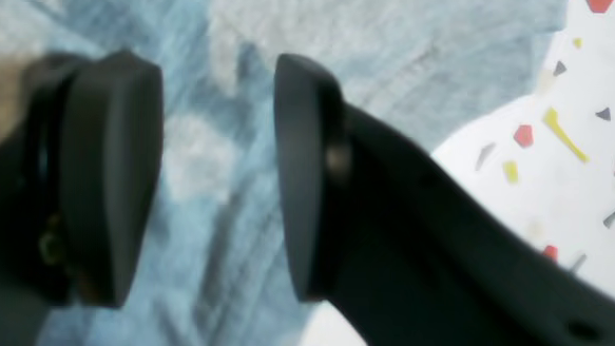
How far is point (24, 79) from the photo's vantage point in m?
0.13

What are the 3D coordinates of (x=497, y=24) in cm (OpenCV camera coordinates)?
(6.6, -5.4, 21.8)

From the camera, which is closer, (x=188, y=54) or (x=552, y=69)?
(x=188, y=54)

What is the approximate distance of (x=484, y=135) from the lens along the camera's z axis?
0.726 feet

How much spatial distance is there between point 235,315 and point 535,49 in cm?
14.8

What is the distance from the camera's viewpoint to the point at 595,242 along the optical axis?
10.18 inches

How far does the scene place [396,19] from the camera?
0.19 m

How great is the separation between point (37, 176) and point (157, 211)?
77 mm

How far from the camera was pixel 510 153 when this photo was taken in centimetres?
22.9

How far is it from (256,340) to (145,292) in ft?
0.13

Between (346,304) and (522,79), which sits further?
(522,79)

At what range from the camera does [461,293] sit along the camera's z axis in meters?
0.07

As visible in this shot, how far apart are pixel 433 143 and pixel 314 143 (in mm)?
126

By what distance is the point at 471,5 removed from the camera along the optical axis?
0.690ft

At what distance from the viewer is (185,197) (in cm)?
16.1

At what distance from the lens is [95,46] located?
14.2 cm

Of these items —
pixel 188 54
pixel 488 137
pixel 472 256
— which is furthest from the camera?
pixel 488 137

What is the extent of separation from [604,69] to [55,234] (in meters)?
0.23

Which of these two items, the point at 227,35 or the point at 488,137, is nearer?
the point at 227,35

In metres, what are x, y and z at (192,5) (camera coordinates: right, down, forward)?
(-0.032, -0.047, 0.155)

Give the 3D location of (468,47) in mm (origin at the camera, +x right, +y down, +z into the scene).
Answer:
(55, -44, 212)

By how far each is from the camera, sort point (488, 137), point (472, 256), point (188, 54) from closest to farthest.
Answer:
1. point (472, 256)
2. point (188, 54)
3. point (488, 137)
